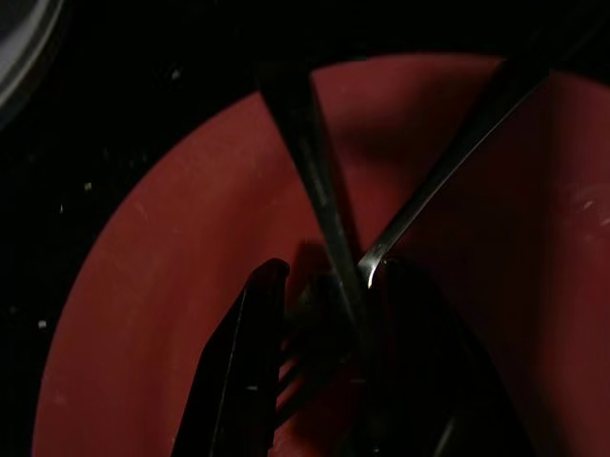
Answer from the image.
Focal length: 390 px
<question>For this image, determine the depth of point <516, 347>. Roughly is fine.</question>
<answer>Approximately 10 centimeters.</answer>
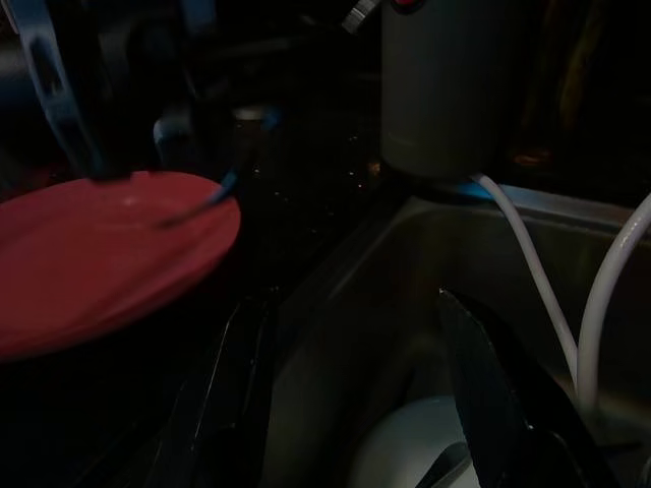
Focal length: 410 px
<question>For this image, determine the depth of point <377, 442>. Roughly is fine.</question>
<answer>Approximately 37 centimeters.</answer>
